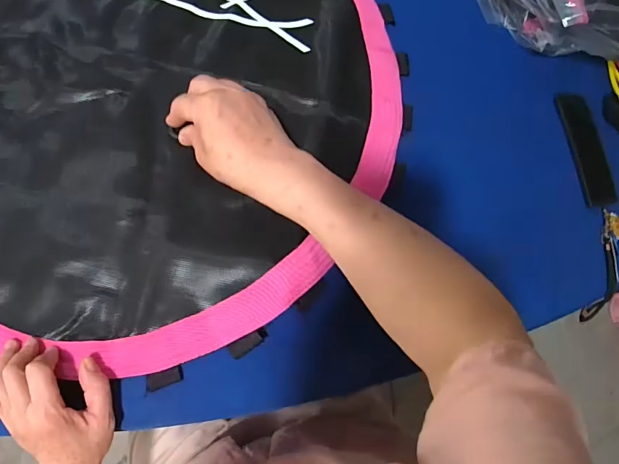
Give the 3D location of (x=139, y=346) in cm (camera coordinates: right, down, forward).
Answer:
(-15.4, 10.8, 38.7)

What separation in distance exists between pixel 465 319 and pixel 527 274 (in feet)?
0.73

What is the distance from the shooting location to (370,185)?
1.545 feet

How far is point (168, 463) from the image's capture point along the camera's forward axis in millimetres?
482

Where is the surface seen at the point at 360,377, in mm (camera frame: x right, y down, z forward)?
(61, 153, 464)

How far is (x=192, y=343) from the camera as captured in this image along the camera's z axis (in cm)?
39.1

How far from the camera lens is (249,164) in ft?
1.19

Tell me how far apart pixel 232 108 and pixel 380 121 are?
19.4 cm

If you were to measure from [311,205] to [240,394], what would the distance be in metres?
0.20

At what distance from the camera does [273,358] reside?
0.41m

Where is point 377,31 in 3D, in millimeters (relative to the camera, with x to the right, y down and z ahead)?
(99, -249, 532)

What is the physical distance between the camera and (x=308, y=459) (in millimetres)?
429

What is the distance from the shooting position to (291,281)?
1.358 ft

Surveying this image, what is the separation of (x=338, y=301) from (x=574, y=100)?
1.638ft

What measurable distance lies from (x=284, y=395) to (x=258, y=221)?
0.575 ft

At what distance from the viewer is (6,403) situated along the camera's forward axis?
31.0 centimetres

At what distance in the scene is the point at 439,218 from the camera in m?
0.47

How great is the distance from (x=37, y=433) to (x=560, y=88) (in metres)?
0.80
